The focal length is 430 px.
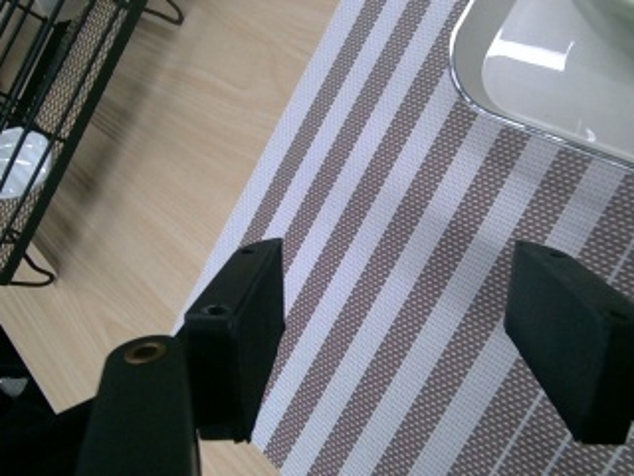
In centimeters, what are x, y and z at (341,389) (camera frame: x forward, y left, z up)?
(17.7, -1.1, -6.3)

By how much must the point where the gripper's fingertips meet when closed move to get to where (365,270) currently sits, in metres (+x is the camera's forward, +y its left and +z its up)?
(0.069, -0.002, -0.007)

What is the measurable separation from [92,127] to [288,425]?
0.824 ft

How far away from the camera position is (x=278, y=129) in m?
0.221

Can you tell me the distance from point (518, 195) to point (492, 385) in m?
0.069

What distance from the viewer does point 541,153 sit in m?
0.149

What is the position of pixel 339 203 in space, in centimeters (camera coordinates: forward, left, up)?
(19.3, -1.1, 1.6)

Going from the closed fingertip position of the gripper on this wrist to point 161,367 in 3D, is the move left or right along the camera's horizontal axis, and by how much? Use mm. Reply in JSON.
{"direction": "left", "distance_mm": 41}

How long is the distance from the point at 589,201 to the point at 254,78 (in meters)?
0.176

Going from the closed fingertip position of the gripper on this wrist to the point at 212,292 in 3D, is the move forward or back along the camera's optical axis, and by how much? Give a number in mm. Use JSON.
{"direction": "back", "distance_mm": 32}

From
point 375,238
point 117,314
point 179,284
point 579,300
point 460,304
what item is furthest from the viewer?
point 117,314

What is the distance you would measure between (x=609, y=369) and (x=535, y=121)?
11.1cm

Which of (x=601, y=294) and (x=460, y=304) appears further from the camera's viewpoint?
(x=460, y=304)

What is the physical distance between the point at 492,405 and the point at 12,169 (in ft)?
0.912

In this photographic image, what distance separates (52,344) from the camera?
0.970ft

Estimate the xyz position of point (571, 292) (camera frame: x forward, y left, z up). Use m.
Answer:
(0.073, -0.045, -0.010)

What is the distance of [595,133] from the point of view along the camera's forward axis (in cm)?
13.9

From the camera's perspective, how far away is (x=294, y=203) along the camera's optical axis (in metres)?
0.207

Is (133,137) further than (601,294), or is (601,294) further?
(133,137)

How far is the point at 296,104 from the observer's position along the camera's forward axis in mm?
217

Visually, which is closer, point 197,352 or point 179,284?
point 197,352

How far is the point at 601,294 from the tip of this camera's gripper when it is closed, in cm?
5.1

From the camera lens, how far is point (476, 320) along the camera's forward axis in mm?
152

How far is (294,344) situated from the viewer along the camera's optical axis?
194mm

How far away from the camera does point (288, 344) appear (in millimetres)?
196

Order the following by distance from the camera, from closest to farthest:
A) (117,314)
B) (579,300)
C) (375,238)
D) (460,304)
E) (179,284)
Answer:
(579,300)
(460,304)
(375,238)
(179,284)
(117,314)

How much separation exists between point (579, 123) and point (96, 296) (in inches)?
10.90
